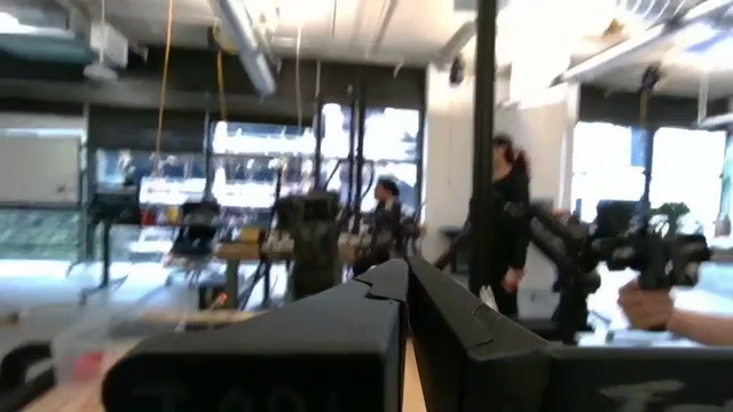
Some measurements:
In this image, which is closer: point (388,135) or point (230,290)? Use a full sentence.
Depth-wise, of point (388,135) and point (230,290), the nearer is point (230,290).
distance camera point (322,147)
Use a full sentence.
The camera depth at point (322,147) is 4.4 m.
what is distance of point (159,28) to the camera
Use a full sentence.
Point (159,28) lies at roughly 4.0 m from the camera.
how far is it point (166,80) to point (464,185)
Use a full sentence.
The straight-line distance between point (166,80) and point (464,185) is 3.8 m.
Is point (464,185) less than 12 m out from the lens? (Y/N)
Y.
